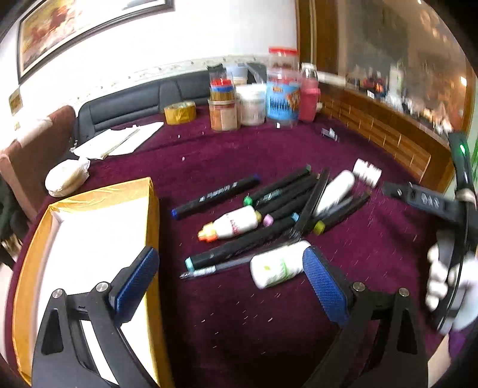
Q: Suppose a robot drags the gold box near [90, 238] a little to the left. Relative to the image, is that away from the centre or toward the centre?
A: Away from the centre
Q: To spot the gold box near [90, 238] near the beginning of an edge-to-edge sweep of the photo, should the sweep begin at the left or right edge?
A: Left
